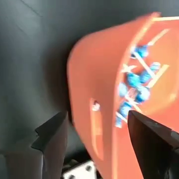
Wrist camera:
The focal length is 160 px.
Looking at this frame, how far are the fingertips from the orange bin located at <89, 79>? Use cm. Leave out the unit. 4.1
